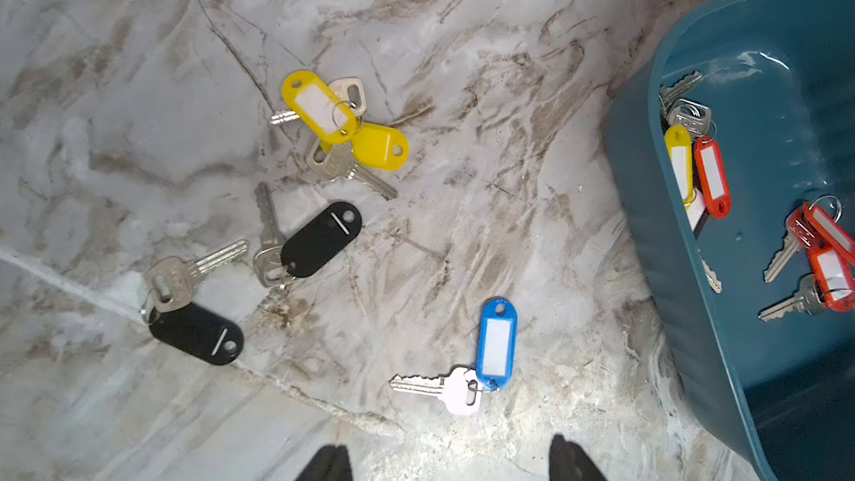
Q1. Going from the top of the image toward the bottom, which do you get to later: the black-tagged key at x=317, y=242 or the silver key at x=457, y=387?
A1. the silver key

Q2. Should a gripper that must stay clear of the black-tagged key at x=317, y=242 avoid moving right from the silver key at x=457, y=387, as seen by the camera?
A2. no

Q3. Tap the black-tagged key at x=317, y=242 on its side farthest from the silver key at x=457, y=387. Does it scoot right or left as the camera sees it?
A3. right

